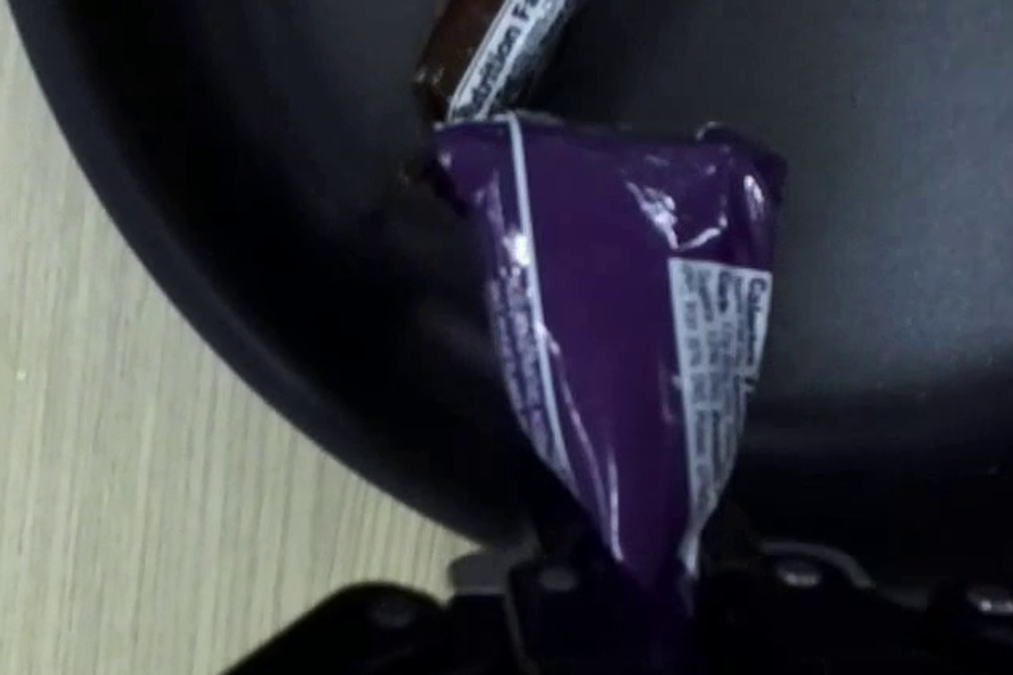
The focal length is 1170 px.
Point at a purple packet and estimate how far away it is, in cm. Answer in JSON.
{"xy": [621, 217], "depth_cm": 14.2}
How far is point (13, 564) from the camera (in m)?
0.267
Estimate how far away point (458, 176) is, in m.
0.150
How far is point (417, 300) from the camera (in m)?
0.235
